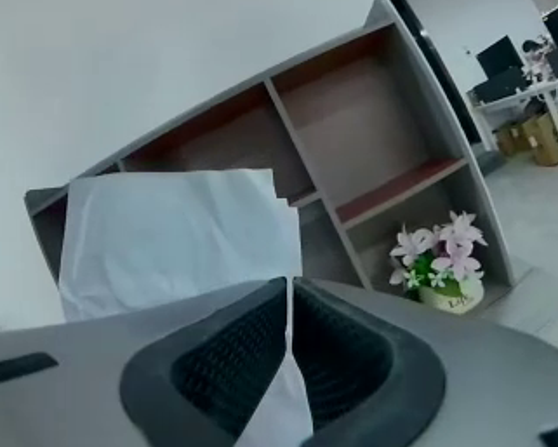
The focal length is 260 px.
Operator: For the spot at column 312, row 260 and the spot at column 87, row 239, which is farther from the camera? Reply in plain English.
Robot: The spot at column 312, row 260 is the farther one.
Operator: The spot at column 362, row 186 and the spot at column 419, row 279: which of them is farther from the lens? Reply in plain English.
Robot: The spot at column 362, row 186 is further away.
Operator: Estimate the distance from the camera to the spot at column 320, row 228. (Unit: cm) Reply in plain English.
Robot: 56.0 cm or so.
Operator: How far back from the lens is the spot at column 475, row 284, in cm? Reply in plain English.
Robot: 44.3 cm or so.
